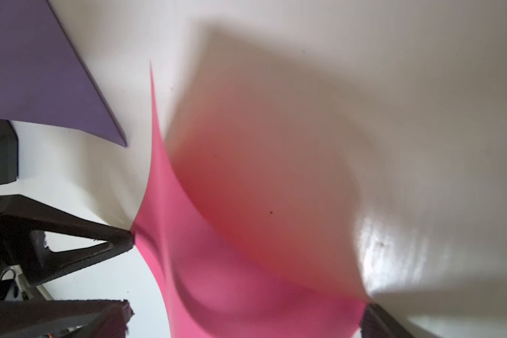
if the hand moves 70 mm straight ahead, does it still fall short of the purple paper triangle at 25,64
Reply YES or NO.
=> YES
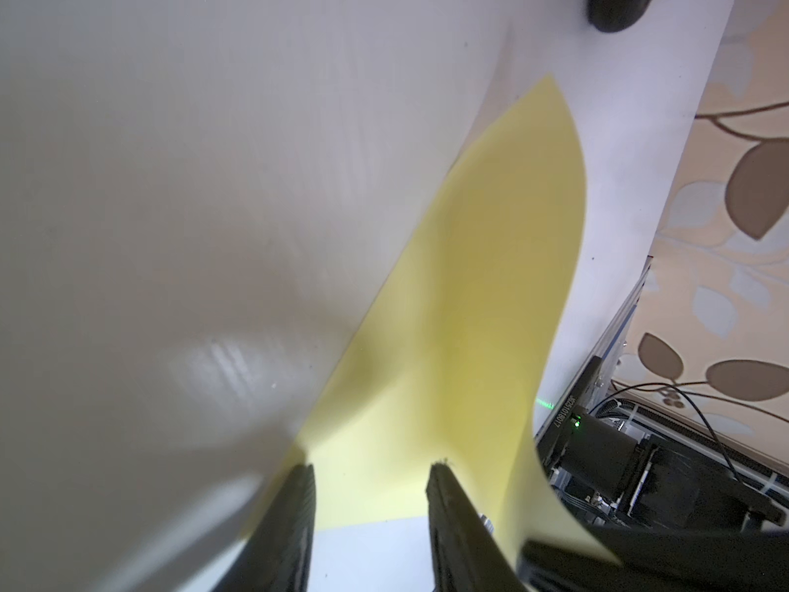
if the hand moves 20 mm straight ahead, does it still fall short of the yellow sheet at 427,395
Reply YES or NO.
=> YES
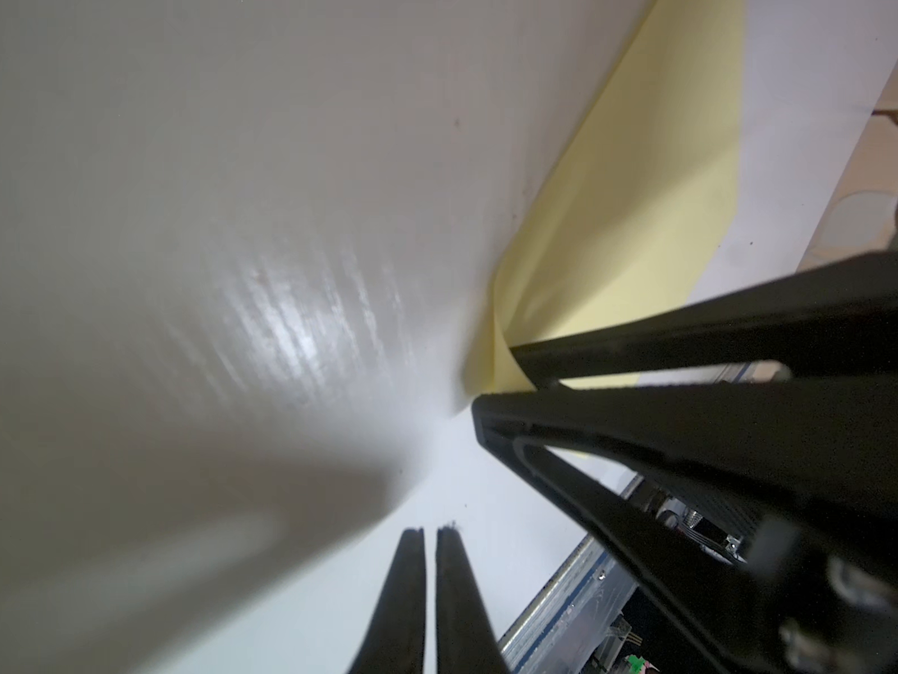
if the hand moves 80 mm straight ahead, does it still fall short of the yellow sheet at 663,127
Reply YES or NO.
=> NO
